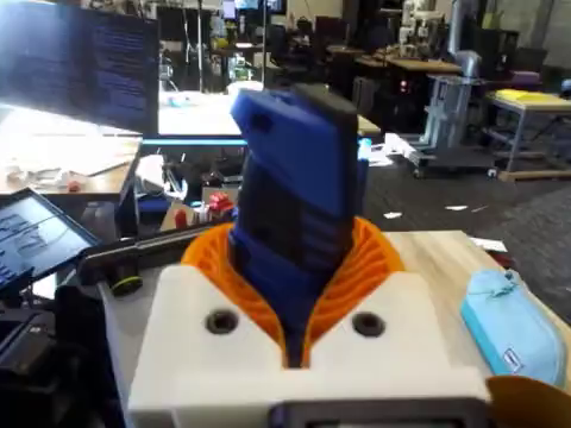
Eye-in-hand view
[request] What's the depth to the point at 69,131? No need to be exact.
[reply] 219 cm
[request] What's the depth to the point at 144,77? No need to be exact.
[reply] 157 cm
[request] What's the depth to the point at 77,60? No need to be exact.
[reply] 156 cm
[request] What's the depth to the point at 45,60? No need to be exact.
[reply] 157 cm
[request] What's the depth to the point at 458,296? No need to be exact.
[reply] 84 cm
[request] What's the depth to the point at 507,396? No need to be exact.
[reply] 51 cm
